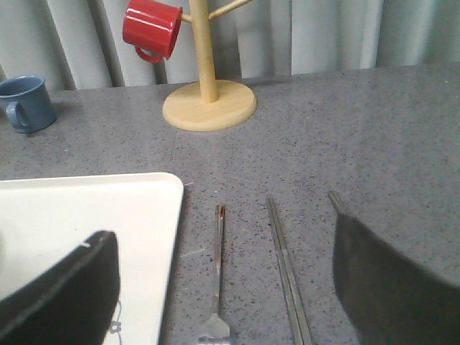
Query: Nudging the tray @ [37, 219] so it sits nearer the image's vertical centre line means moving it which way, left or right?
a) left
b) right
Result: b
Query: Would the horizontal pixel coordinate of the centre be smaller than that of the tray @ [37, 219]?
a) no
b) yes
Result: a
